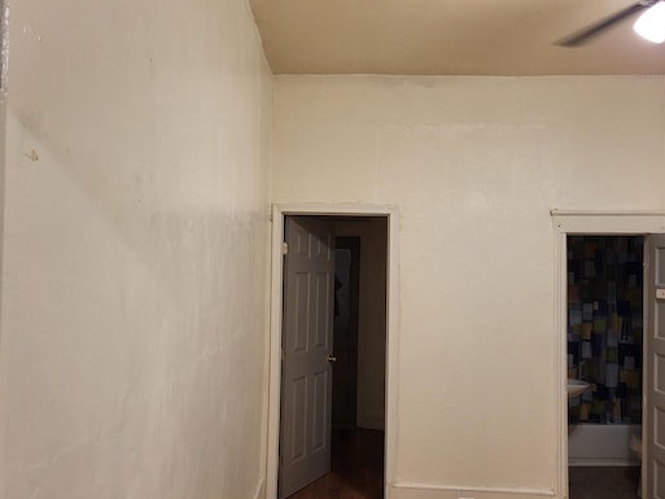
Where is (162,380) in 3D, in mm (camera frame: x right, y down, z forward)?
(-476, 366, 1459)

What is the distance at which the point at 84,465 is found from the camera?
100 centimetres

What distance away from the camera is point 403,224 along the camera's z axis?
147 inches

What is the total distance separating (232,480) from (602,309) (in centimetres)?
374

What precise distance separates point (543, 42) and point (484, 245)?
133cm

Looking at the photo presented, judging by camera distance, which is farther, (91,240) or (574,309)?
(574,309)

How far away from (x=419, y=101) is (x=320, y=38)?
93 cm

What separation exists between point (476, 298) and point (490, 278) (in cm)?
18

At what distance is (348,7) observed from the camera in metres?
2.75

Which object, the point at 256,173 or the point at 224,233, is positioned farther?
the point at 256,173

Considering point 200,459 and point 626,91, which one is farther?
point 626,91

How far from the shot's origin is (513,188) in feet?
12.2

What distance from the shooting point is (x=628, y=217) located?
3.66 m

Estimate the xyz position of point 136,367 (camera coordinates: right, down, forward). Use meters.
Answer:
(-0.48, 0.29, 1.27)

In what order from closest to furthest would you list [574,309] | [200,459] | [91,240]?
[91,240], [200,459], [574,309]

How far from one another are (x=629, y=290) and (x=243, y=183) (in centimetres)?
382

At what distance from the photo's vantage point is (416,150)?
375cm

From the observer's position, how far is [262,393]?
140 inches

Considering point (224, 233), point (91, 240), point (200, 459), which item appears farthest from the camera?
point (224, 233)

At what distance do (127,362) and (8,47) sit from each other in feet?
2.42

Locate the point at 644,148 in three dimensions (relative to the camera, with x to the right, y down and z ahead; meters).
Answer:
(2.14, -0.69, 3.69)

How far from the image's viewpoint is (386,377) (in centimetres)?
372

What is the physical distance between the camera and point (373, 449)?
4.99 meters
